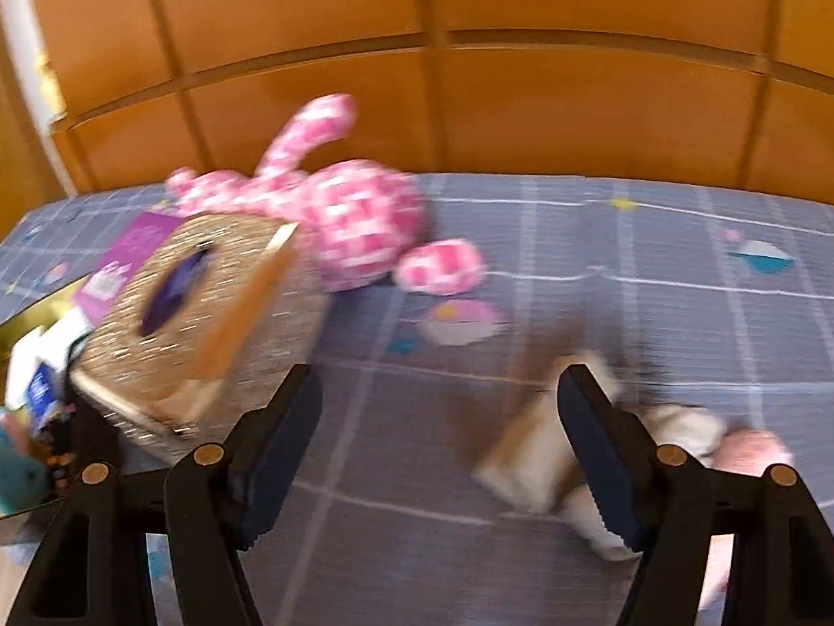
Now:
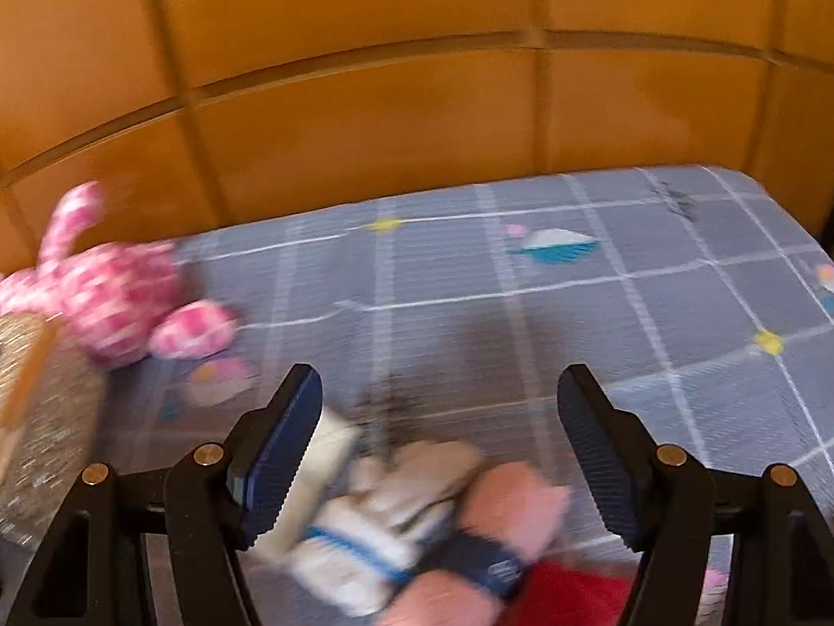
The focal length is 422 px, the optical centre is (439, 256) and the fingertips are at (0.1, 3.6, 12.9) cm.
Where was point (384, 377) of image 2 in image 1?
[635, 343]
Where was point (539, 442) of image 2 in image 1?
[754, 420]
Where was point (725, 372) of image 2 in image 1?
out of view
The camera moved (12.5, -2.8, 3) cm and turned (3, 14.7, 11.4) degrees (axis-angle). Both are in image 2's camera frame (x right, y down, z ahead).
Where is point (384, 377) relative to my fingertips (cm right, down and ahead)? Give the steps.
Same point in image 1: (635, 343)
Lens distortion: too large to triangulate
Depth ≈ 29.6 cm
Right of the camera ≈ -4.0 cm
Down from the camera ≈ 8.8 cm
From the fingertips = (right, down, depth) − fingertips = (-4.0, 8.8, 29.6) − (0.1, 3.6, 12.9) = (-4.1, 5.2, 16.7) cm
Between the fingers? no
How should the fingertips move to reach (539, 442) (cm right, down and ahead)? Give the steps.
Same point in image 1: (754, 420)
Lens distortion: too large to triangulate
Depth ≈ 24.7 cm
Right of the camera ≈ 6.5 cm
Down from the camera ≈ 11.9 cm
From the fingertips = (right, down, depth) − fingertips = (6.5, 11.9, 24.7) − (0.1, 3.6, 12.9) = (6.4, 8.3, 11.8) cm
Between the fingers? no
